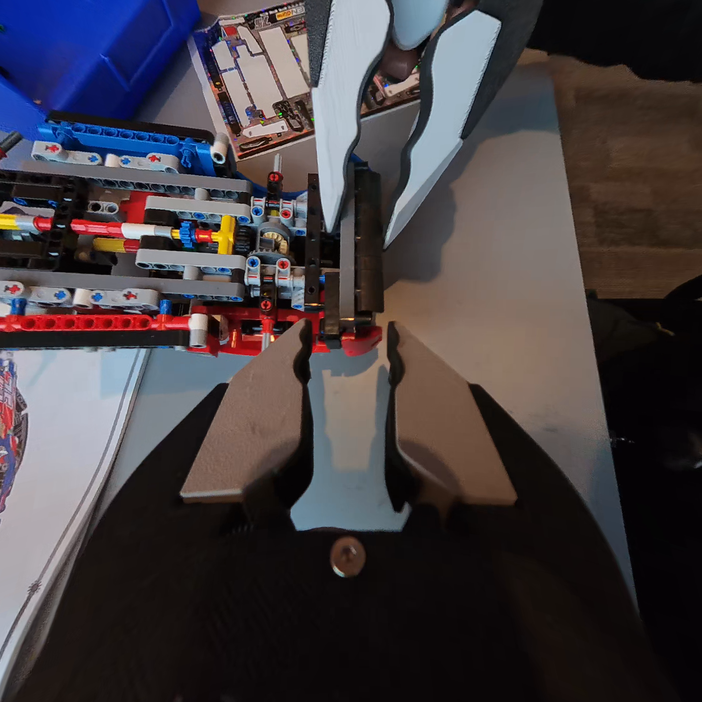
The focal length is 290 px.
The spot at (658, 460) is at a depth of 7.2 inches.
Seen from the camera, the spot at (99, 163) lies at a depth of 6.3 inches.
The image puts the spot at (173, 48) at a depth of 10.4 inches.
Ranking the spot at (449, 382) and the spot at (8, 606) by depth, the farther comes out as the spot at (8, 606).
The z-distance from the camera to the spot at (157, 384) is 8.1 inches.
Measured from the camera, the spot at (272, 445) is 2.9 inches away.
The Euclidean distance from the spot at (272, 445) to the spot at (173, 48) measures 14.8 inches.
